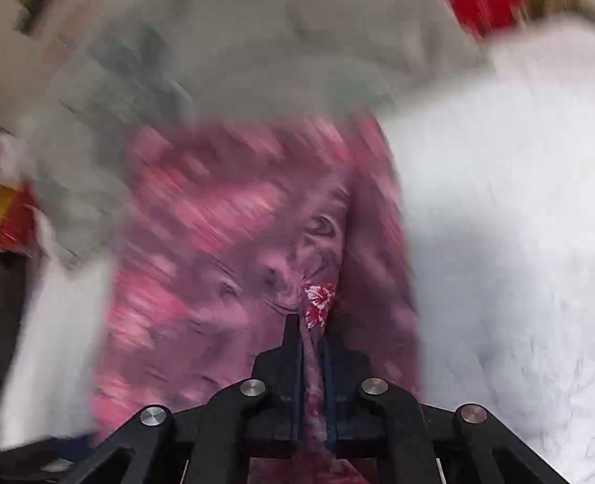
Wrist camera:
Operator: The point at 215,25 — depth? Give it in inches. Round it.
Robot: 9
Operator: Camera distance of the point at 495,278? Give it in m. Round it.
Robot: 0.14
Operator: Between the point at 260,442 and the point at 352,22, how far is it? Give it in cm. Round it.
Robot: 26
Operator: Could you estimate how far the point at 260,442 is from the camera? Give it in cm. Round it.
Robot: 7
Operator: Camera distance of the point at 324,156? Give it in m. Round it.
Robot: 0.19
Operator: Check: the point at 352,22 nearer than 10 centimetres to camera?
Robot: No
